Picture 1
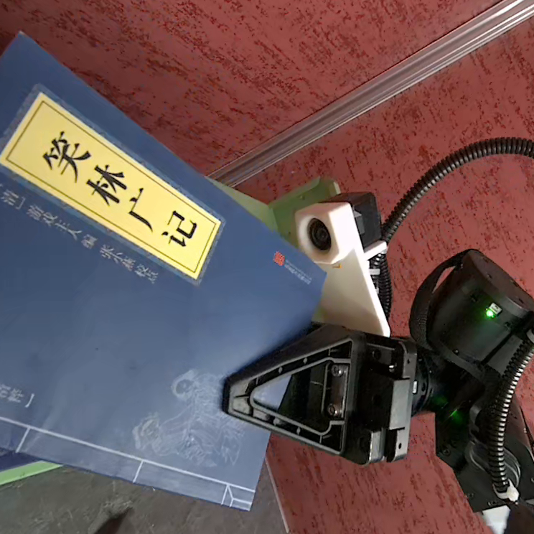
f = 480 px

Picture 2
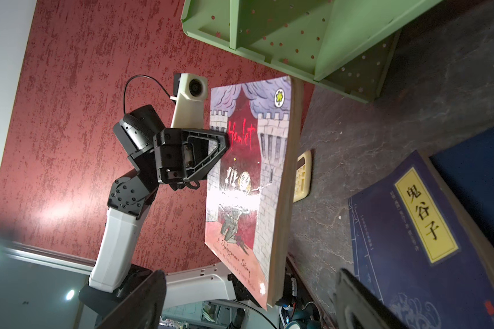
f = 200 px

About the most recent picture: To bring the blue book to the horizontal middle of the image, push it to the left.
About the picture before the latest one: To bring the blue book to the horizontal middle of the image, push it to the right.
